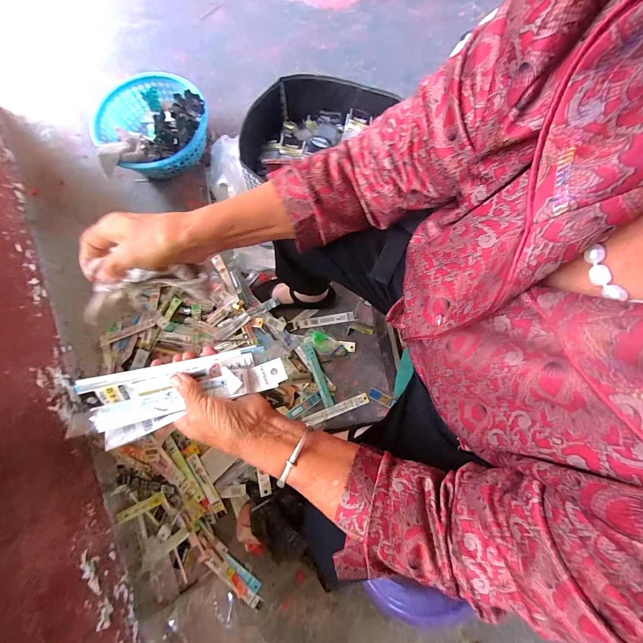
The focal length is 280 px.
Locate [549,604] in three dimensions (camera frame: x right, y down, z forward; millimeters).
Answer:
(129, 160, 161)

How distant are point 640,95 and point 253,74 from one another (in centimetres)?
128.8

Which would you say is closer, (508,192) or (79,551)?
(508,192)

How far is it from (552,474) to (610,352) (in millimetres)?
78

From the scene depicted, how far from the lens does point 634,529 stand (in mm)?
111

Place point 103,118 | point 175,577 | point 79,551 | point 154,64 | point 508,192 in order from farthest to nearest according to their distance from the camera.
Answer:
point 154,64 → point 103,118 → point 175,577 → point 79,551 → point 508,192

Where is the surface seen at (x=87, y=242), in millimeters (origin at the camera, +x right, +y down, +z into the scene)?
(-232, -78, 282)

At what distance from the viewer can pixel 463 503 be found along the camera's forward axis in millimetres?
228

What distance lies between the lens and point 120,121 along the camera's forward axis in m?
0.886

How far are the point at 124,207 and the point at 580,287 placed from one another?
1.193 metres

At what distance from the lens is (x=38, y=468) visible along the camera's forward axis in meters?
0.637

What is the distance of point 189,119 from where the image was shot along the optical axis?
816 mm

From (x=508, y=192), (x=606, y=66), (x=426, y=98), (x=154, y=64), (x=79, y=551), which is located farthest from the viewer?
(x=154, y=64)

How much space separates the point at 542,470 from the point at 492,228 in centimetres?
15.1

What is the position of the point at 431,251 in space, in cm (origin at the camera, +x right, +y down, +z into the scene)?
(9.5, -6.0, 24.5)

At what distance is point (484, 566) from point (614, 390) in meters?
0.160

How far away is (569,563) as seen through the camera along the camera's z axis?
155 mm

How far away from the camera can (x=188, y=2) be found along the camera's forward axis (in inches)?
42.14

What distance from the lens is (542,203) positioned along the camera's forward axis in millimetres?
133

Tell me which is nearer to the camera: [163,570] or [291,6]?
[163,570]

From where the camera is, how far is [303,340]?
2.549 ft

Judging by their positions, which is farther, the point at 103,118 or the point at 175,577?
the point at 103,118

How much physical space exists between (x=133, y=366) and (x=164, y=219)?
0.636 metres
